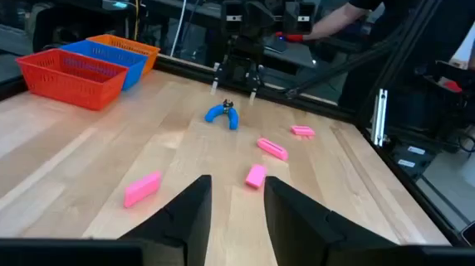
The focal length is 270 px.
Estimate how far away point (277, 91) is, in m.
0.76
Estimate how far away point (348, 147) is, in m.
0.61
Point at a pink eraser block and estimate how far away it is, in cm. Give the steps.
Position in the image: (145, 186)
Edges: (124, 198), (160, 177)
Size in the image = sqrt((160 - 124)**2 + (198 - 177)**2) = 42 px
Real size ~ 5.1 cm
Depth = focal length * real size / size in the image = 270 * 5.1 / 42 = 32.8 cm
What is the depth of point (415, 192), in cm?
48.4
